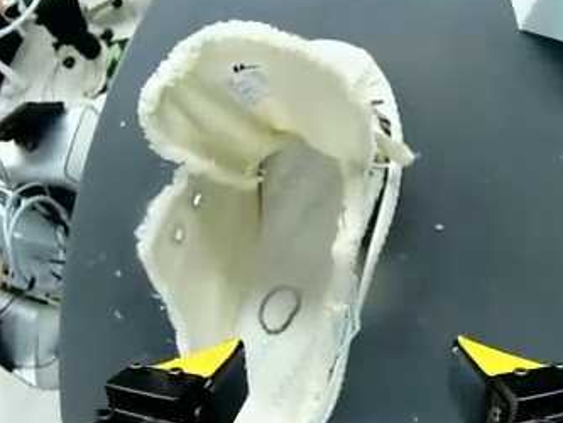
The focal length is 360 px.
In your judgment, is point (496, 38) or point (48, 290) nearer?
point (496, 38)

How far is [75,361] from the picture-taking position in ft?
0.789

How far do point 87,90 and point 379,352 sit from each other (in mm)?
1494

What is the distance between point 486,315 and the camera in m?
0.196

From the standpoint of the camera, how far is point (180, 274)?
15.9 cm

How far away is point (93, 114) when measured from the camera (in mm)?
901

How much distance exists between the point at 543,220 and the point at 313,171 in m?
0.166

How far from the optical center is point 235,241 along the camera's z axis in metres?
0.203

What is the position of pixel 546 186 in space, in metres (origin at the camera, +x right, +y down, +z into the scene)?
(0.189, -0.019, 0.206)

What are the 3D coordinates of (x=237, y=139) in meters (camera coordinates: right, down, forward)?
(-0.021, -0.033, 0.165)

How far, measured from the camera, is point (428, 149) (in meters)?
0.229

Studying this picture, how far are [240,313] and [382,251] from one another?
0.097 metres

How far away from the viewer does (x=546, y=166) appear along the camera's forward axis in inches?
8.25

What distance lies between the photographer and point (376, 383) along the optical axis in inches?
7.86

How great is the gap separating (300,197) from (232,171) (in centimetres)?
7.0

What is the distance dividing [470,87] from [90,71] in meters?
1.509

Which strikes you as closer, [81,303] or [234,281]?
[234,281]

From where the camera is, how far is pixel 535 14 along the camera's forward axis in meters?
0.220

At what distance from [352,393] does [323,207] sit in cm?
12.0

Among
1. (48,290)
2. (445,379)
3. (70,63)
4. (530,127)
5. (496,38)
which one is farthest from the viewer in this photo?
(70,63)

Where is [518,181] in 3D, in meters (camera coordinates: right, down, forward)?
(0.165, -0.022, 0.211)

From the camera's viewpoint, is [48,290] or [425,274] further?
[48,290]

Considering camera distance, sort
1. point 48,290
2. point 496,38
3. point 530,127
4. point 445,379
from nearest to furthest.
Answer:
point 445,379 → point 530,127 → point 496,38 → point 48,290
